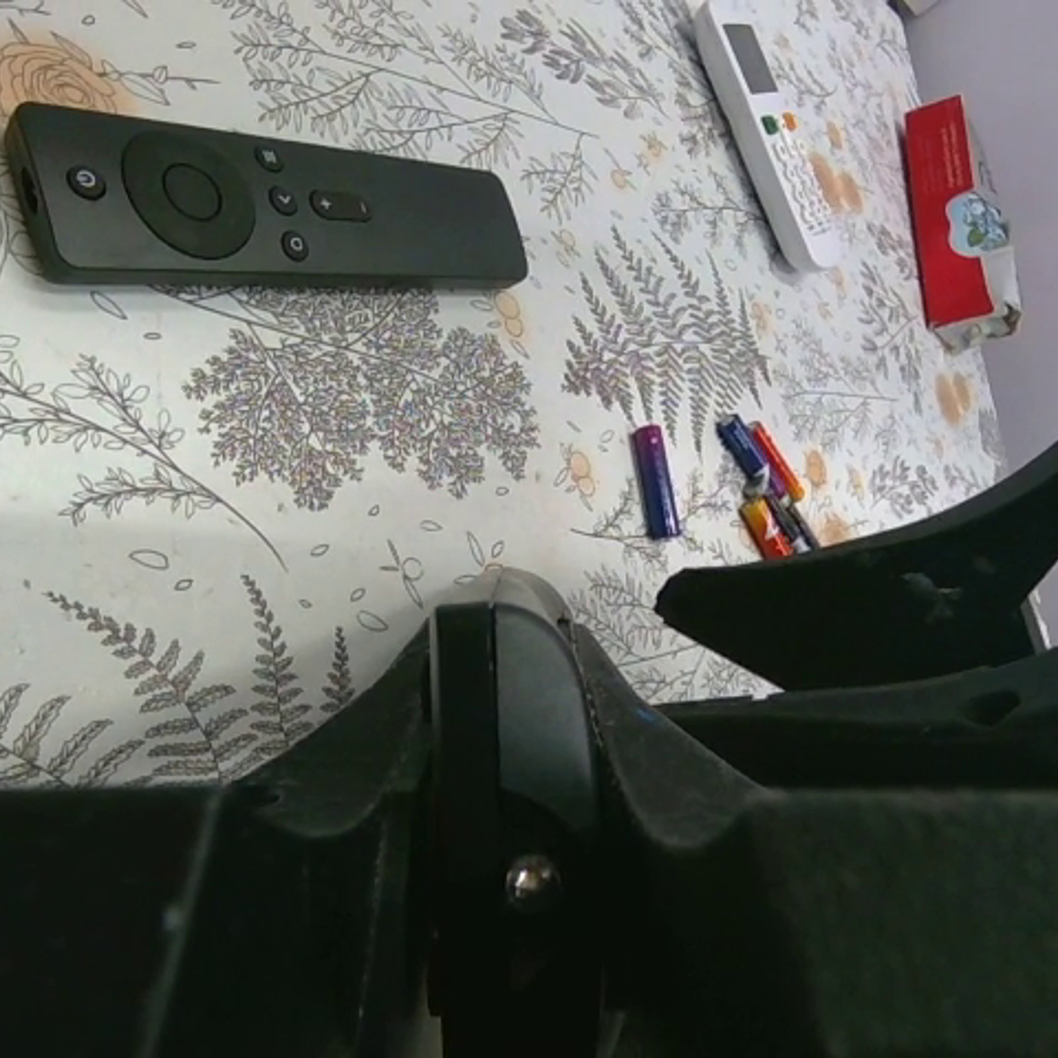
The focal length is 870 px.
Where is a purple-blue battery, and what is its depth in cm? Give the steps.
Pixel: (649, 441)
Edges: (645, 426), (665, 536)
Size in pixels = sqrt((665 - 645)^2 + (536 - 426)^2) = 112 px
True size ≈ 4.2 cm
Distance = focal length * true size / size in pixels = 870 * 4.2 / 112 = 32.6 cm
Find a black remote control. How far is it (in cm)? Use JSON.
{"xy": [133, 199], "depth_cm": 19.1}
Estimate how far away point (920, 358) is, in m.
0.576
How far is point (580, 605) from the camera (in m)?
0.286
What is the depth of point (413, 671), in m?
0.116
